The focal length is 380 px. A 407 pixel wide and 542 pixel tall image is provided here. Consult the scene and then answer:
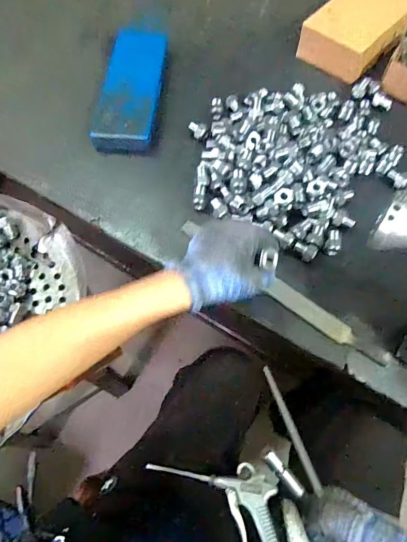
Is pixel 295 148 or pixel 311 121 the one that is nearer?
pixel 295 148

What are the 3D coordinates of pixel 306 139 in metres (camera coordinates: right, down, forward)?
(0.148, -0.188, 0.538)

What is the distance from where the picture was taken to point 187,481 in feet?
1.647

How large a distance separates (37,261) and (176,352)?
585 millimetres

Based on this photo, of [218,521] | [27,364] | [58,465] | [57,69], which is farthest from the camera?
[58,465]

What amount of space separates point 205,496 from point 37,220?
0.450m

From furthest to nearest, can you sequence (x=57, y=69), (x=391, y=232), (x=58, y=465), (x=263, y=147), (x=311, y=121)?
(x=58, y=465) → (x=57, y=69) → (x=311, y=121) → (x=263, y=147) → (x=391, y=232)

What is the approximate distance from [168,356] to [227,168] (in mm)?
666

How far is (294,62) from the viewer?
2.184 feet

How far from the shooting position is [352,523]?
23.8 cm

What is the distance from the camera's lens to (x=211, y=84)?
65.2cm

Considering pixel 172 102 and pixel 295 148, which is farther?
pixel 172 102

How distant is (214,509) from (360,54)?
702 millimetres

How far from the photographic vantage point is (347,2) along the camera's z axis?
2.103 ft

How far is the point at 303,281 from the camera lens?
1.660ft

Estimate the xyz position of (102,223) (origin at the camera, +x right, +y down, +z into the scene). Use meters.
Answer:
(-0.140, -0.066, 0.524)

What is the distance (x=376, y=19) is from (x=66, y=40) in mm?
544

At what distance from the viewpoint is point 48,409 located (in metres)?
0.861

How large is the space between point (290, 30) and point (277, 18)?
0.044 meters

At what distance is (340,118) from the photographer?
602 mm

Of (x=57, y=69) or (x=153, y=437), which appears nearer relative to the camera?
(x=153, y=437)

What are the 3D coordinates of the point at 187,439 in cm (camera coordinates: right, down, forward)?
(-2.3, 24.3, 54.1)

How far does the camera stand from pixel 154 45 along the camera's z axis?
2.077 ft
